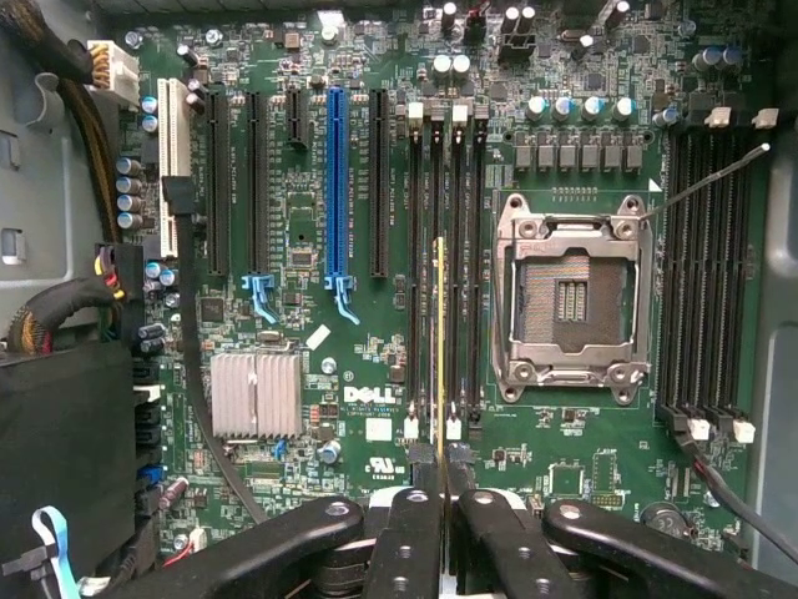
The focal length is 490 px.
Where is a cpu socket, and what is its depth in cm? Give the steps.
Location: (571, 273)
Edges: (570, 386), (573, 215)
Apparent size = √((573 − 570)² + (386 − 215)²) = 171 px
Physical size ≈ 8.3 cm
Distance = focal length × physical size ÷ apparent size = 490 × 8.3 ÷ 171 = 23.8 cm
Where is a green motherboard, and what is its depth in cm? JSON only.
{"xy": [439, 137], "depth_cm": 23.6}
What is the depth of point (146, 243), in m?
0.253
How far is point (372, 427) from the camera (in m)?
0.254
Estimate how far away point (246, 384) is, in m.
0.246
